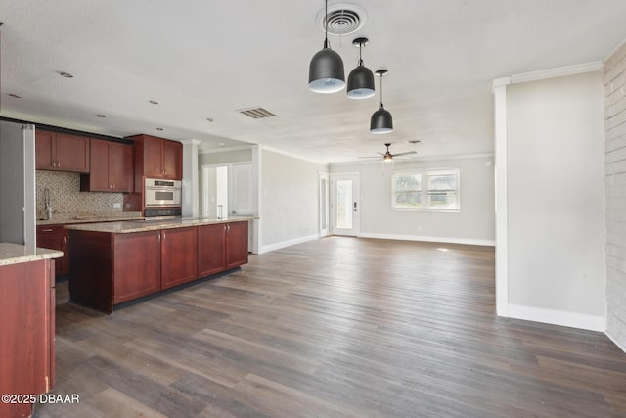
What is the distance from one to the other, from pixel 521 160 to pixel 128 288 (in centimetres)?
455

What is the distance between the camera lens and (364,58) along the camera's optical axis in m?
2.68

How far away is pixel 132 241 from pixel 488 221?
8.22 m

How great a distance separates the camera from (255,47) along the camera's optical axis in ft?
8.19

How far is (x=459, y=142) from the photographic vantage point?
6.44 m

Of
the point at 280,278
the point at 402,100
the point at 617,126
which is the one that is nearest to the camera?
the point at 617,126

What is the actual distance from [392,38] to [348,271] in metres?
3.66

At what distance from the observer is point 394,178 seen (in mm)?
9094

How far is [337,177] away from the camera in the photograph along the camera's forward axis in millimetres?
9977

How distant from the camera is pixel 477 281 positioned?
14.5 feet

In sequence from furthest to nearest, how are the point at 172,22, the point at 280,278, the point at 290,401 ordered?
the point at 280,278 → the point at 172,22 → the point at 290,401

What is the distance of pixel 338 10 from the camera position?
1.98 meters

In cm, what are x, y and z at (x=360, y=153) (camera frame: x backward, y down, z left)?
(-786, -150, -128)

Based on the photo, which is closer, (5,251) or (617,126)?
(5,251)

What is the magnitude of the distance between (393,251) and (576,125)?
458 cm

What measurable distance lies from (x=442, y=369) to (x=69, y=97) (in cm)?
504

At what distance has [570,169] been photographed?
2.90 metres

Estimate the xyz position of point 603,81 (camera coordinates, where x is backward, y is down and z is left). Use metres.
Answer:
(-2.75, -1.20, -2.75)

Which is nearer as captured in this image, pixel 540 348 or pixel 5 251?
pixel 5 251

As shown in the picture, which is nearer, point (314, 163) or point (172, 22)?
point (172, 22)

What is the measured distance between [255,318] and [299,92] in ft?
8.65

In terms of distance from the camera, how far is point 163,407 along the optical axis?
5.74ft

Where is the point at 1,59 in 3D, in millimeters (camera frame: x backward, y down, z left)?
(-2672, -1372, 2856)
